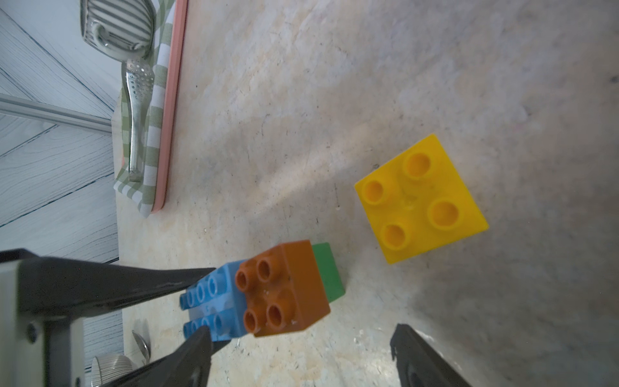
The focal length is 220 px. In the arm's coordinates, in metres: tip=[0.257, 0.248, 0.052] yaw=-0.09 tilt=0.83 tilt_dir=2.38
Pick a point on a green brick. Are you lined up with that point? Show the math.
Green brick: pixel (329, 276)
Where the gripper would land if lowered straight down: (352, 300)
Offset right in the picture ≈ -0.008 m
Offset up in the picture ≈ 0.014 m
Picture right, in the arm's axes = (cos(yaw), sin(yaw)) = (cos(-0.09), sin(-0.09)) = (0.996, -0.090)
Picture up, in the arm's axes = (-sin(yaw), cos(yaw)) = (0.090, 0.996)
Move = offset right * picture right + offset up * picture up = -0.008 * (0.996, -0.090) + 0.014 * (0.090, 0.996) = (-0.007, 0.015) m
Goal = tip + move = (0.257, 0.248) + (-0.007, 0.015) = (0.250, 0.263) m
Distance to move = sqrt((-0.007)^2 + 0.015^2) = 0.017 m
Lined up (within 0.02 m)? 0.017 < 0.02, so yes
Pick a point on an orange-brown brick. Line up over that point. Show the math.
Orange-brown brick: pixel (278, 280)
Where the gripper would land if lowered straight down: (352, 300)
Offset right in the picture ≈ -0.002 m
Offset up in the picture ≈ 0.023 m
Picture right, in the arm's axes = (cos(yaw), sin(yaw)) = (cos(-0.09), sin(-0.09)) = (0.996, -0.090)
Picture up, in the arm's axes = (-sin(yaw), cos(yaw)) = (0.090, 0.996)
Move = offset right * picture right + offset up * picture up = -0.002 * (0.996, -0.090) + 0.023 * (0.090, 0.996) = (0.000, 0.023) m
Goal = tip + move = (0.257, 0.248) + (0.000, 0.023) = (0.257, 0.271) m
Distance to move = sqrt(0.000^2 + 0.023^2) = 0.023 m
Lined up before the move (within 0.02 m)? 0.023 >= 0.02, so no
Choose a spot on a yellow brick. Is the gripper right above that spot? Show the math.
Yellow brick: pixel (420, 207)
Where the gripper would land if lowered straight down: (352, 300)
Offset right in the picture ≈ 0.045 m
Offset up in the picture ≈ 0.050 m
Picture right, in the arm's axes = (cos(yaw), sin(yaw)) = (cos(-0.09), sin(-0.09)) = (0.996, -0.090)
Picture up, in the arm's axes = (-sin(yaw), cos(yaw)) = (0.090, 0.996)
Move = offset right * picture right + offset up * picture up = 0.045 * (0.996, -0.090) + 0.050 * (0.090, 0.996) = (0.049, 0.046) m
Goal = tip + move = (0.257, 0.248) + (0.049, 0.046) = (0.306, 0.294) m
Distance to move = sqrt(0.049^2 + 0.046^2) = 0.067 m
Lined up (within 0.02 m)? 0.067 >= 0.02, so no
